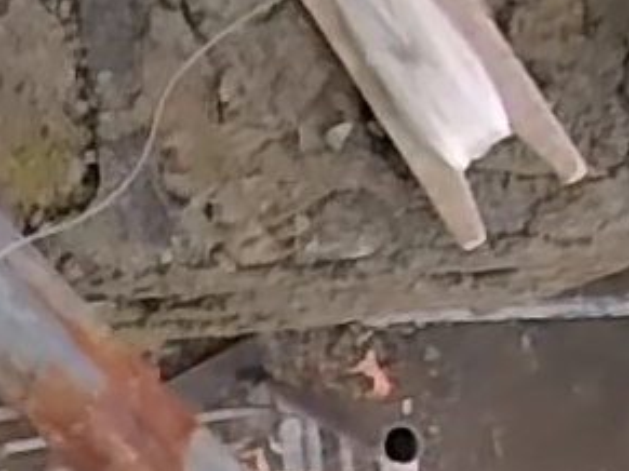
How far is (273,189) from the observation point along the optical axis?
1.908ft

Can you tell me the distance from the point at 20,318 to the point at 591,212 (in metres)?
0.248

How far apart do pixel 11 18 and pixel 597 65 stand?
0.791 ft

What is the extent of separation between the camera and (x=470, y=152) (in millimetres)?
565

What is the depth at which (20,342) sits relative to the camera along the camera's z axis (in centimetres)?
50.1

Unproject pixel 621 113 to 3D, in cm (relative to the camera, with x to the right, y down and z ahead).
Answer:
(12.6, -5.0, 61.0)

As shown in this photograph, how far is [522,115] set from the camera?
0.564 m

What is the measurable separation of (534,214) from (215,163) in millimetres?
134

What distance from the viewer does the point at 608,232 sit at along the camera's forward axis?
2.031 feet

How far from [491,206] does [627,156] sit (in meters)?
0.063

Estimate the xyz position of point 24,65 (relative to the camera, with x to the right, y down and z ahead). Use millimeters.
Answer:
(-116, -68, 570)

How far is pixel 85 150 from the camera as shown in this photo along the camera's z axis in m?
0.573

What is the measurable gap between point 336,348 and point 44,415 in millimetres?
2467

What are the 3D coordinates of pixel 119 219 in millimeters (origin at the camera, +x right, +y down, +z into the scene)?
(-79, -7, 573)

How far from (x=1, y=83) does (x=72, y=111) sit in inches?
1.20

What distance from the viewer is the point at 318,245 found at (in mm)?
591

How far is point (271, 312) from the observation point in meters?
0.603

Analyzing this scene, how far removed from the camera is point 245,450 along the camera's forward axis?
9.295 feet
